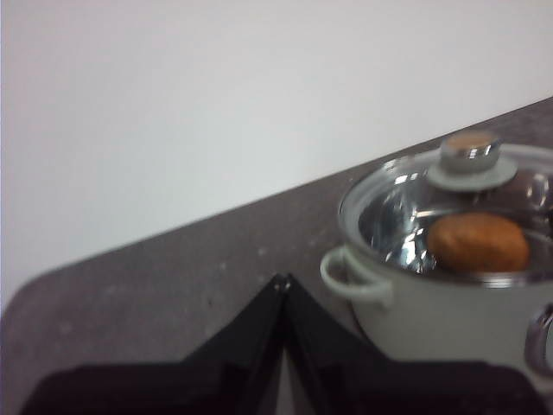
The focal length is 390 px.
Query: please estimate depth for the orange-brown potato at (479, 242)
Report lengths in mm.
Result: 366mm
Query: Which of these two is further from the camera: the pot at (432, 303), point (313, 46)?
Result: point (313, 46)
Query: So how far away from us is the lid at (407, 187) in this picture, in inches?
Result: 17.5in
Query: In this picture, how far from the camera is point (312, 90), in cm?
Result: 77.3cm
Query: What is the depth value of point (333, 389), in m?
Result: 0.064m
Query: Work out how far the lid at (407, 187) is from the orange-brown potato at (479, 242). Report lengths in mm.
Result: 105mm
